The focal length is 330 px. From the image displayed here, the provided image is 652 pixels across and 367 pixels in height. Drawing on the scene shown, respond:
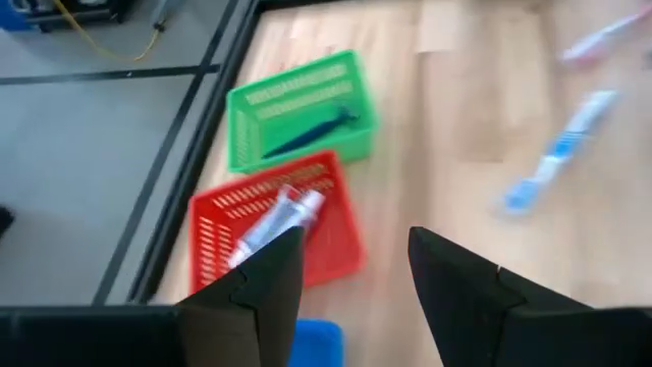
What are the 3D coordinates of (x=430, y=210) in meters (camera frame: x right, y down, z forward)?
(0.096, 0.023, 0.311)

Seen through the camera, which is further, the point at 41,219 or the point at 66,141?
the point at 66,141

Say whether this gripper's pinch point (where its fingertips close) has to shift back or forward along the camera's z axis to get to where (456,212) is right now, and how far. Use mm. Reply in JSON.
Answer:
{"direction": "forward", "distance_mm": 194}

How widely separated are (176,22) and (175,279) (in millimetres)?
2396

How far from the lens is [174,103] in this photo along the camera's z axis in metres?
1.863

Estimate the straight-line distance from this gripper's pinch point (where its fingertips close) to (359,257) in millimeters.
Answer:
164

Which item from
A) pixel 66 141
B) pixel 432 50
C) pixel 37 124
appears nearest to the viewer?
pixel 432 50

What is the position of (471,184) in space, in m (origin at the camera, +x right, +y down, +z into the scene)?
(0.135, -0.002, 0.312)

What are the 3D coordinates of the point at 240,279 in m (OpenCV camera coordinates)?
(-0.019, 0.020, 0.071)

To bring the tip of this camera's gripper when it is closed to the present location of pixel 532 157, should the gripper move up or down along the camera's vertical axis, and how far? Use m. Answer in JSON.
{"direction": "up", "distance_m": 0.046}

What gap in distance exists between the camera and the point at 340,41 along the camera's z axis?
44.5 cm

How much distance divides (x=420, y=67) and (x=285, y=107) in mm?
166

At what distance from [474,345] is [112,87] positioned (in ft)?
8.419

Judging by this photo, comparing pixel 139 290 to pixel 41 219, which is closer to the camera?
pixel 139 290

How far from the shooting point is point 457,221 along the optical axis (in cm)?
30.0

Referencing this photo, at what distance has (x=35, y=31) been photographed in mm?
2737

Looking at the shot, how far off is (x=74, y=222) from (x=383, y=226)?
1911 mm

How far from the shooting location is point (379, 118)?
373 millimetres

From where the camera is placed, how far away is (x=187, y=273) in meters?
0.351

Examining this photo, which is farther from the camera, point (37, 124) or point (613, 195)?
point (37, 124)

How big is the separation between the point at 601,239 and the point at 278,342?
297 millimetres

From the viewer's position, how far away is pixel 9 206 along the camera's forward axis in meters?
1.857

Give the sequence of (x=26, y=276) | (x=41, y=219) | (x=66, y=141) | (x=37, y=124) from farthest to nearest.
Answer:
(x=37, y=124), (x=66, y=141), (x=41, y=219), (x=26, y=276)

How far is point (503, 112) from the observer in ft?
1.095

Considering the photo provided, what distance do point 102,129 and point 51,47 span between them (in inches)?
49.71

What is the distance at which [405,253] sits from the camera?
30.0 cm

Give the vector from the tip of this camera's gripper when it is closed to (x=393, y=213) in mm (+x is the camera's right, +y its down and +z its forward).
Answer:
(53, 7, 210)
